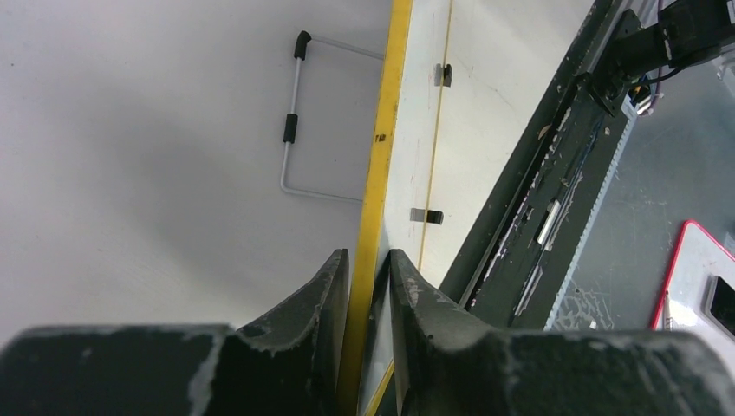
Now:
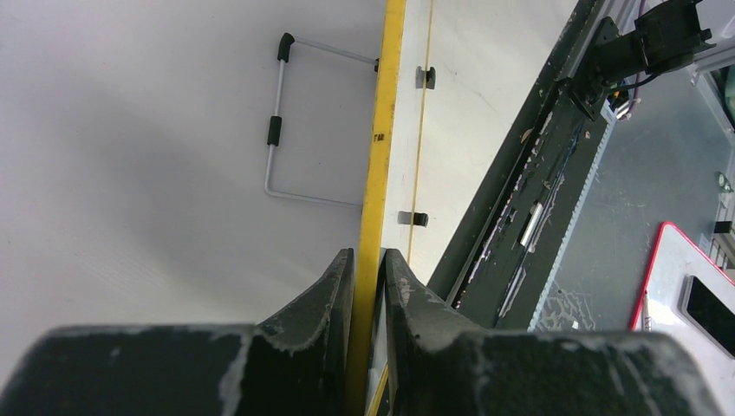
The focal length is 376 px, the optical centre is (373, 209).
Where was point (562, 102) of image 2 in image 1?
[581, 98]
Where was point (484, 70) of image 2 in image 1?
[500, 66]
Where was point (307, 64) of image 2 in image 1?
[324, 62]
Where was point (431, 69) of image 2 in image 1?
[448, 66]
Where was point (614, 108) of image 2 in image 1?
[635, 104]
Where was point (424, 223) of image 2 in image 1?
[438, 220]
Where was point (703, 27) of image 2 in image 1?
[731, 19]
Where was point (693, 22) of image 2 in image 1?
[724, 12]
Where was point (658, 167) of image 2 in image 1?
[681, 164]
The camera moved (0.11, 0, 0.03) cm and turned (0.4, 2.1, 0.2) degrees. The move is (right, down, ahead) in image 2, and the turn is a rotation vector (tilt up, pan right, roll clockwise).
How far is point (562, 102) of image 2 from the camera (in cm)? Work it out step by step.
Same point in image 1: (581, 98)
Lens distortion: small
Corrected for the turn = (581, 98) rotated by (-0.4, -2.1, -0.2) degrees = (563, 102)
Parallax in x = 563 - 562 = 1 px, too small to triangulate
Depth ≈ 55.5 cm
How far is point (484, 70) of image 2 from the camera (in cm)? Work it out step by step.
Same point in image 1: (500, 66)
Lens distortion: small
Corrected for the turn = (500, 66) rotated by (-0.4, -2.1, -0.2) degrees = (484, 70)
Parallax in x = 484 - 484 = 0 px, too small to triangulate
Depth ≈ 48.4 cm
